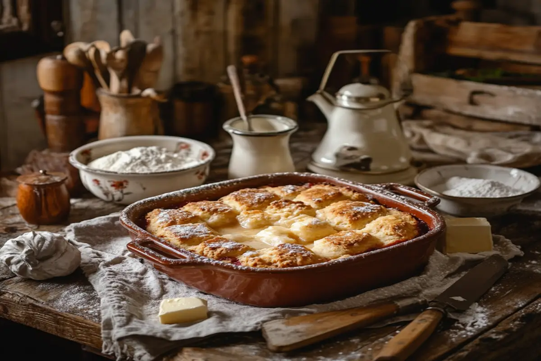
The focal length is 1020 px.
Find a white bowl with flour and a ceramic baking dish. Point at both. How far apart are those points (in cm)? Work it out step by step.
White bowl with flour: pixel (141, 167), depth ≈ 143.8 cm
Ceramic baking dish: pixel (287, 278), depth ≈ 109.7 cm
Gap across the image ≈ 23.5 cm
Depth gap = 143.8 − 109.7 = 34.1 cm
Total distance = √(gap across the image² + depth gap²) = √(23.5² + 34.1²) = 41.4 cm
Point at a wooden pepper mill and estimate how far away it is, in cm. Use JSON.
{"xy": [61, 103], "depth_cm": 153.7}
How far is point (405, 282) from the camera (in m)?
1.179
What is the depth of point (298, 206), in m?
1.282
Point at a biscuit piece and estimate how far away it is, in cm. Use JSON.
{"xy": [279, 257], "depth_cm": 112.2}
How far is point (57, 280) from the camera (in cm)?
120.5
